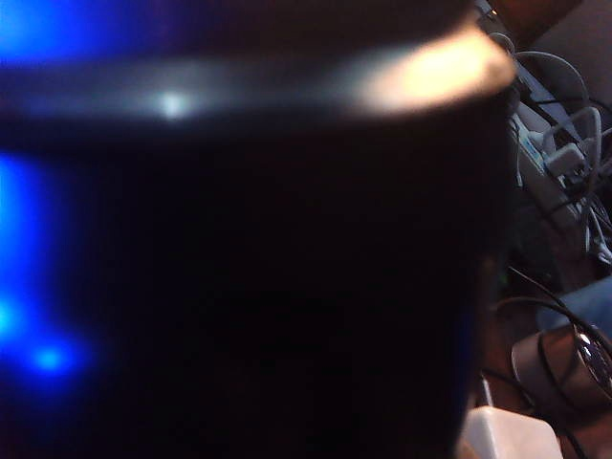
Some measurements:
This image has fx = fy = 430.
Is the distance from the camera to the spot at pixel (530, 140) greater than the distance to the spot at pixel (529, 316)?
Yes.
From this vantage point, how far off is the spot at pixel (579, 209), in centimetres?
64.6 cm.
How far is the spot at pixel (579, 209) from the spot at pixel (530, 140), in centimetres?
13.0 cm.
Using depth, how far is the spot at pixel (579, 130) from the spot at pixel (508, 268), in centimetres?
44.0 cm.
